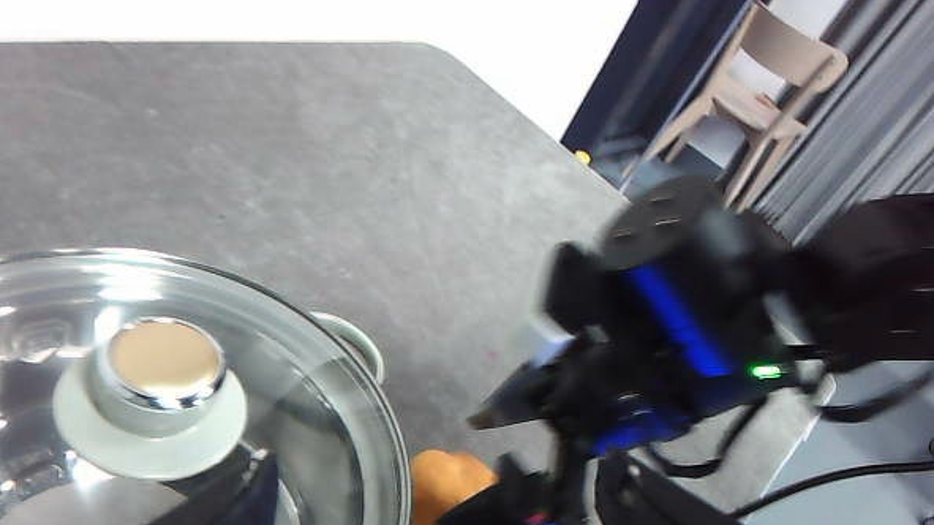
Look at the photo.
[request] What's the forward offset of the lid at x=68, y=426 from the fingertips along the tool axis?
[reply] 12.5cm
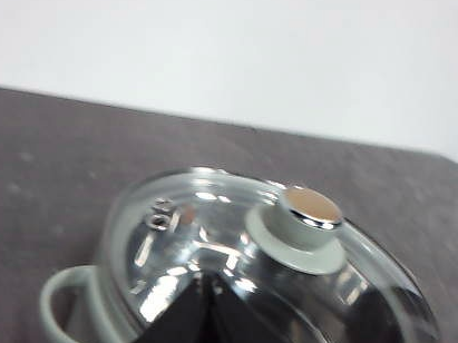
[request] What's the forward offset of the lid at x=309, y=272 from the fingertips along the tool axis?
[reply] 15.8cm
